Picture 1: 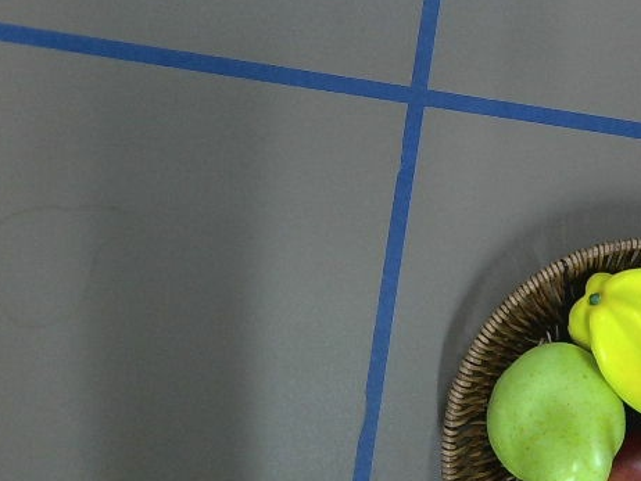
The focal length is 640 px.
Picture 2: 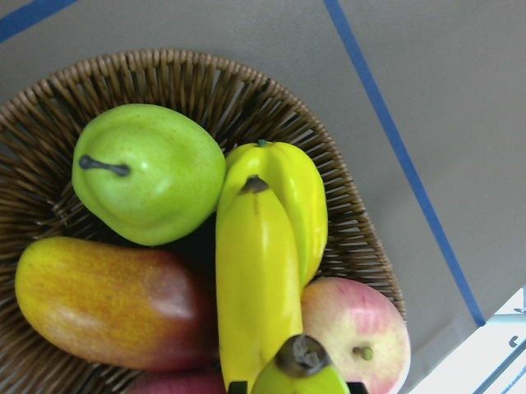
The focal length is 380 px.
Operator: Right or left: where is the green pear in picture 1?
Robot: right
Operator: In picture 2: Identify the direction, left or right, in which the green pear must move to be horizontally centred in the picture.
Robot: right
